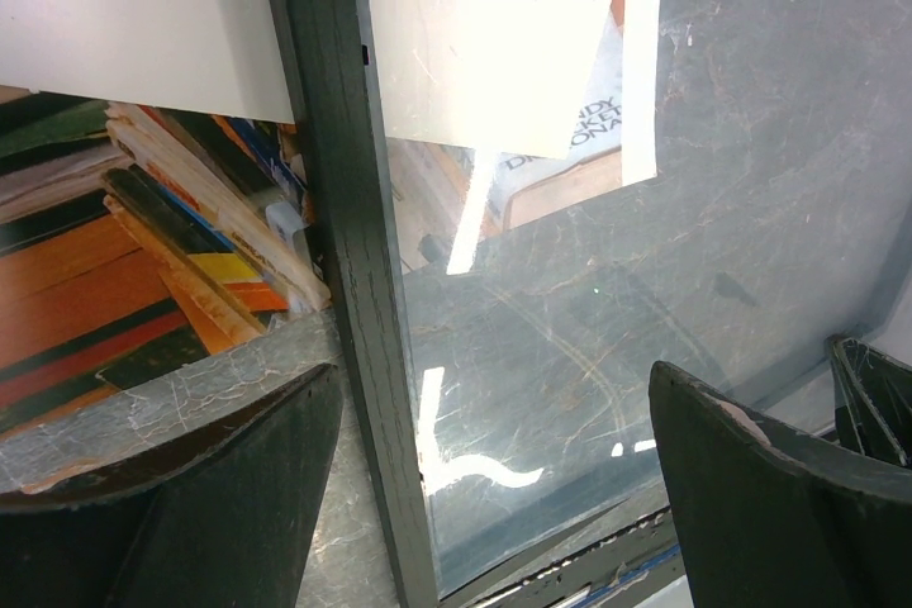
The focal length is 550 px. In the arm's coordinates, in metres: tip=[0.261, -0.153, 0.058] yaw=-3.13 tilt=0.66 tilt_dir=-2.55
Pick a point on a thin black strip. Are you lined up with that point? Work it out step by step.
Thin black strip: pixel (322, 28)
Spot straight below the gripper: (413, 298)
Error right in the image ≈ -0.022 m
Error up in the image ≈ 0.083 m
Image right, in the arm's axes = (cos(yaw), sin(yaw)) = (cos(-3.13), sin(-3.13)) = (-1.000, -0.012)
Image up, in the arm's axes = (-sin(yaw), cos(yaw)) = (0.012, -1.000)
Move = error right × image right + error up × image up = -0.022 × (-1.000, -0.012) + 0.083 × (0.012, -1.000) = (0.023, -0.083) m
New position = tip + move = (0.261, -0.153) + (0.023, -0.083) = (0.284, -0.236) m
Length of the move = √(0.023² + (-0.083)²) = 0.086 m
Lined up (within 0.02 m)? 0.086 ≥ 0.02, so no
